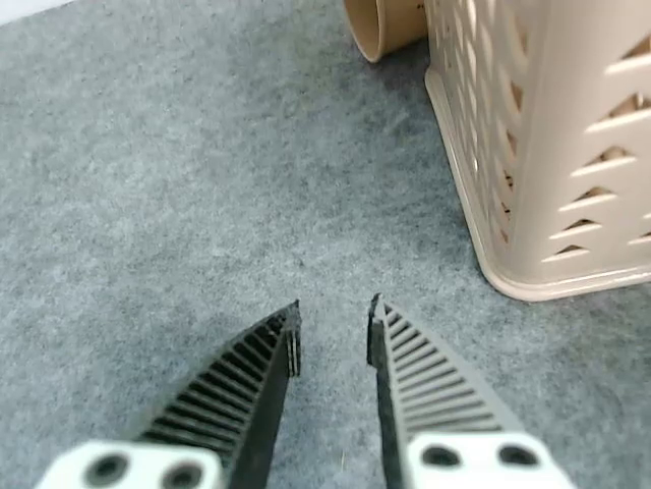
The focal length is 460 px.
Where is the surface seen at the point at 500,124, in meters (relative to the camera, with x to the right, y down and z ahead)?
(0.047, -0.031, 0.122)

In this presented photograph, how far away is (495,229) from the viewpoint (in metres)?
0.162

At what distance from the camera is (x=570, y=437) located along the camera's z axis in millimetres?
147

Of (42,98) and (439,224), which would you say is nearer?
(439,224)

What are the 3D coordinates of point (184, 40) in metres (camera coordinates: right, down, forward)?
(-0.098, -0.144, 0.328)

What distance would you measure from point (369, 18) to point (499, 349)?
0.659ft

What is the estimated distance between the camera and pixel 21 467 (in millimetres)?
189

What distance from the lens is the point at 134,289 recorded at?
0.223 meters

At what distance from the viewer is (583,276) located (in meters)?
0.162

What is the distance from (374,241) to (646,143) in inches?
4.48

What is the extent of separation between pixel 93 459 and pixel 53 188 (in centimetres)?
25.0

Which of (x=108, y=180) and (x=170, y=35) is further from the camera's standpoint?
(x=170, y=35)

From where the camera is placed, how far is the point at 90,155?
0.286m

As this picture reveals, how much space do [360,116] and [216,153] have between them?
0.271ft

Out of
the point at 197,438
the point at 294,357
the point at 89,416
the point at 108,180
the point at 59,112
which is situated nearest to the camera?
the point at 197,438

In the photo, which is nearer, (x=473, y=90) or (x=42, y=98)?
(x=473, y=90)

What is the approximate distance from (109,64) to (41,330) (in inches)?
8.08

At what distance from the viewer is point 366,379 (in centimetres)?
17.3

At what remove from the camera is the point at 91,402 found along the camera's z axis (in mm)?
197

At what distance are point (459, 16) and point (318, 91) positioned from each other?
0.130 m

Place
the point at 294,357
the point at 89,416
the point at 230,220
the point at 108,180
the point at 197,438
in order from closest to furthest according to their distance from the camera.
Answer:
the point at 197,438 < the point at 294,357 < the point at 89,416 < the point at 230,220 < the point at 108,180

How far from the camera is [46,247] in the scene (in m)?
0.253

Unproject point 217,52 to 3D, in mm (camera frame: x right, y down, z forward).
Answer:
(-71, -128, 310)
